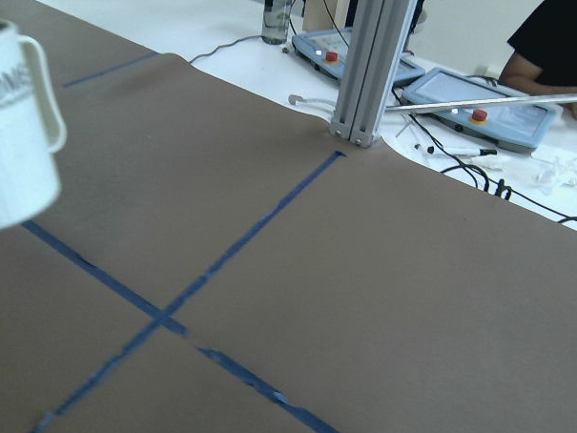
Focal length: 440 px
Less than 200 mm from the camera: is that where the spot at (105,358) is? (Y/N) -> N
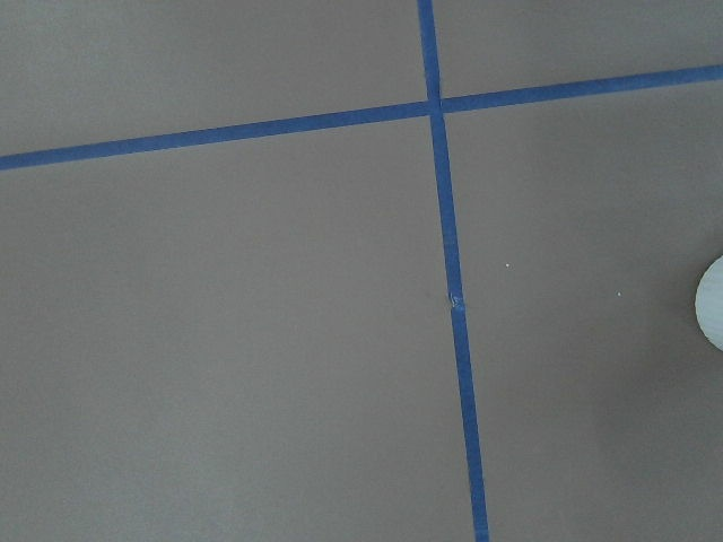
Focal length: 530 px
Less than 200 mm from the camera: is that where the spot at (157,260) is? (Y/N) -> N
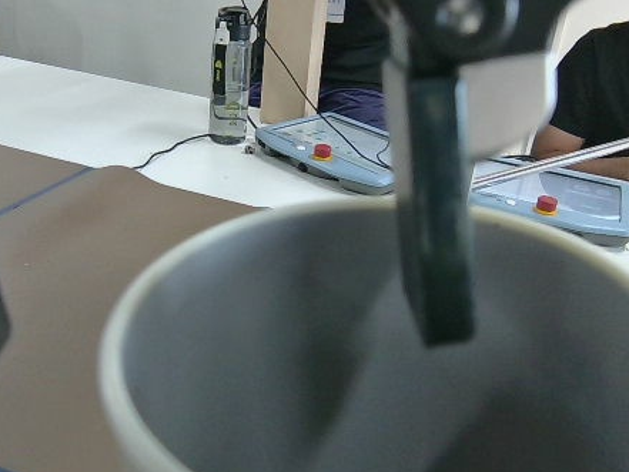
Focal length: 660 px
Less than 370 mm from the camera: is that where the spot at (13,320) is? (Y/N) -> N
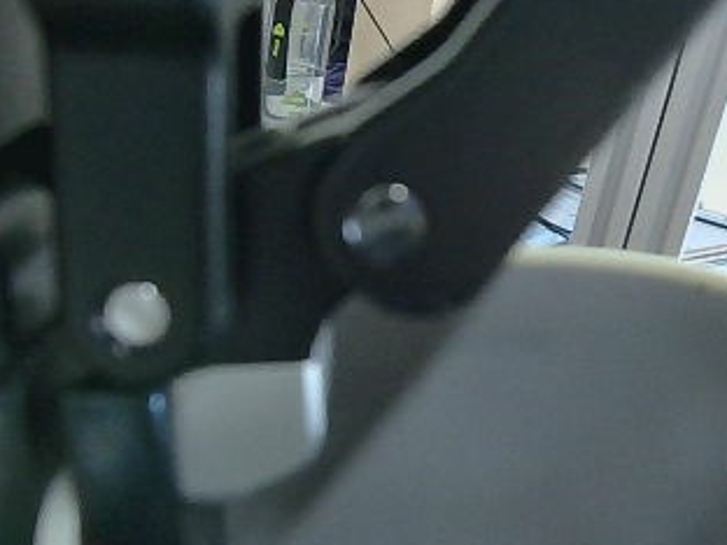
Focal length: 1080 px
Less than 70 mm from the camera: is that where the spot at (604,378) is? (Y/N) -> N
